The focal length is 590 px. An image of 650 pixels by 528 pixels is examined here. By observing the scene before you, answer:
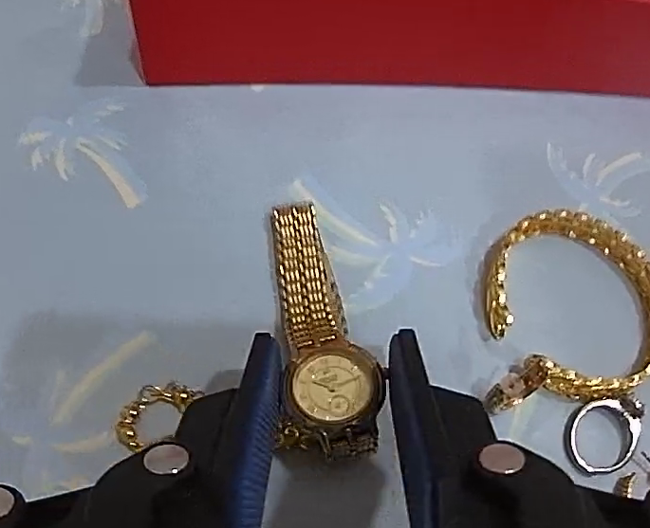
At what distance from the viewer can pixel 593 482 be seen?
0.13 m

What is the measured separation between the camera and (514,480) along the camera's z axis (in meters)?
0.08

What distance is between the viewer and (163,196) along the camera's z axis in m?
0.17

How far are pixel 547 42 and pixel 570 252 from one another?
0.252 feet

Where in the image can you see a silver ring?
(579, 440)

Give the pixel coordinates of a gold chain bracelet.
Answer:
[152, 411]

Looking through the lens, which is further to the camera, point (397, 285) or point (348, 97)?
point (348, 97)

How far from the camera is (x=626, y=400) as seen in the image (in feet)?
0.45

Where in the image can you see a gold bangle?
(569, 224)

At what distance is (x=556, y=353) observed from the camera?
0.15 metres

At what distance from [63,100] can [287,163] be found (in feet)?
0.28

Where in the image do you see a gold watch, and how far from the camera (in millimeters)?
(332,388), 124 millimeters

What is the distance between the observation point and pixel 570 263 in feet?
0.54

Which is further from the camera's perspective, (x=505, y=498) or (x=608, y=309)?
(x=608, y=309)

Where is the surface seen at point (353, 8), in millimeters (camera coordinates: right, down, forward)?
(9, -80, 170)

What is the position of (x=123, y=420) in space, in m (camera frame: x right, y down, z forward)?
(-0.047, 0.038, 0.130)

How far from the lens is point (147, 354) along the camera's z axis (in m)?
0.14

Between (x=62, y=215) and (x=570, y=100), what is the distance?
0.19m

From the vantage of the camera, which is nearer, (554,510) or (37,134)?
(554,510)

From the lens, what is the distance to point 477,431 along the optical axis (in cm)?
9.0

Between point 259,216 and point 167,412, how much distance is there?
62mm

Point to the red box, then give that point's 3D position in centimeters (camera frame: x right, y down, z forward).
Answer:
(427, 37), at (3.4, -7.5, 18.1)
